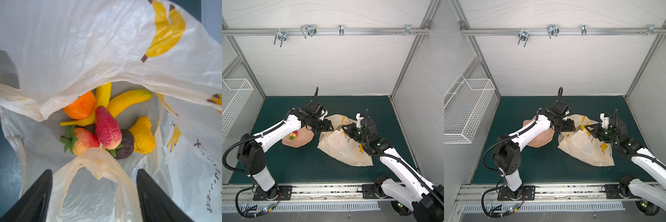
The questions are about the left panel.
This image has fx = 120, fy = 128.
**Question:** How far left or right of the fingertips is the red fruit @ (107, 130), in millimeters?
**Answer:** The side-to-side move that centers the gripper on the red fruit @ (107, 130) is 23 mm right.

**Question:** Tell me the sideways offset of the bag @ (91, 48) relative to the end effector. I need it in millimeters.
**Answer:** For the fingers to line up with the bag @ (91, 48), the hand should shift 1 mm left.

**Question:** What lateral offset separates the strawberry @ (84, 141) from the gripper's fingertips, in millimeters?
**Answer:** The off-center distance of the strawberry @ (84, 141) from the gripper centerline is 15 mm left.

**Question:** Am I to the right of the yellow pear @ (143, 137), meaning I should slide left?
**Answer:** no

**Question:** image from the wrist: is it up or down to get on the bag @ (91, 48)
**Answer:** Going by the hand-eye camera, the hand must shift toward the bag @ (91, 48) up.

